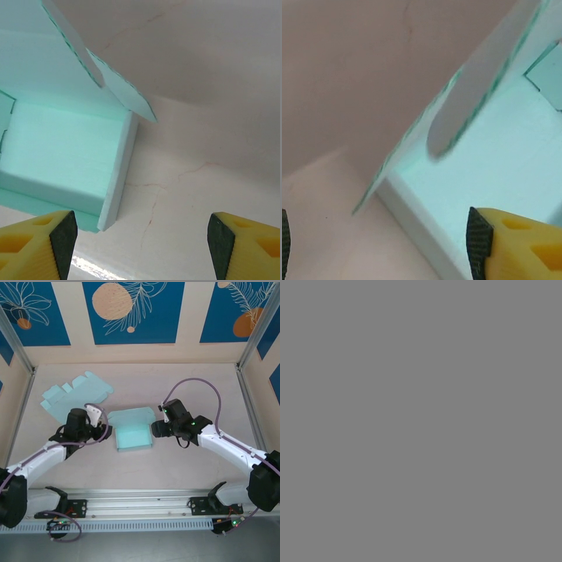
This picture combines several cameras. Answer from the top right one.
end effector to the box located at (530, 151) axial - 12.6 cm
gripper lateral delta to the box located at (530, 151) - 10.5 cm to the right
